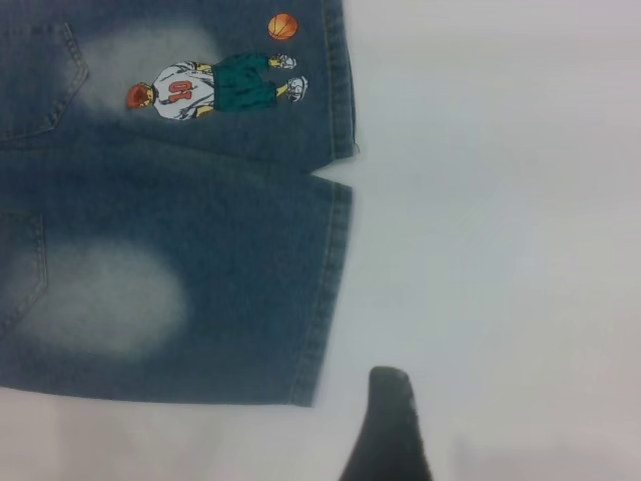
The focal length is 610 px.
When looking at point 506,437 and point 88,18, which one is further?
point 88,18

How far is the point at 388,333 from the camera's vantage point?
48.0 centimetres

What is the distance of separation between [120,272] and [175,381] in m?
0.11

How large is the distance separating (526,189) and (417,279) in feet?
0.38

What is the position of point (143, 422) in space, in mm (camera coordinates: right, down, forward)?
(-135, 139, 484)

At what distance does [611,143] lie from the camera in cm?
50.5

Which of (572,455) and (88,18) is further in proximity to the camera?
(88,18)

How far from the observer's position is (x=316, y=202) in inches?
20.36

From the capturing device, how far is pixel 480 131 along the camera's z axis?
52.2 centimetres

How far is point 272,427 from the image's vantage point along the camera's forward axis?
1.544ft

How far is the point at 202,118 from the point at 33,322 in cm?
22.9

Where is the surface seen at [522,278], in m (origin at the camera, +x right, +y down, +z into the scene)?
(0.163, 0.025, 0.481)

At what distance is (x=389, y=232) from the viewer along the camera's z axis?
504mm

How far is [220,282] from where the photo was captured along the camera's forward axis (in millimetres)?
508

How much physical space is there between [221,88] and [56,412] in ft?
1.03

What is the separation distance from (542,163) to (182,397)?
348mm

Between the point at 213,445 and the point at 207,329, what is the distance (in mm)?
90

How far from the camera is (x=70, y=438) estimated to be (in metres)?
0.49

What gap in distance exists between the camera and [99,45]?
0.60 m

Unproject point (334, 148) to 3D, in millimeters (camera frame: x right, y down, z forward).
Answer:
(17, -85, 532)
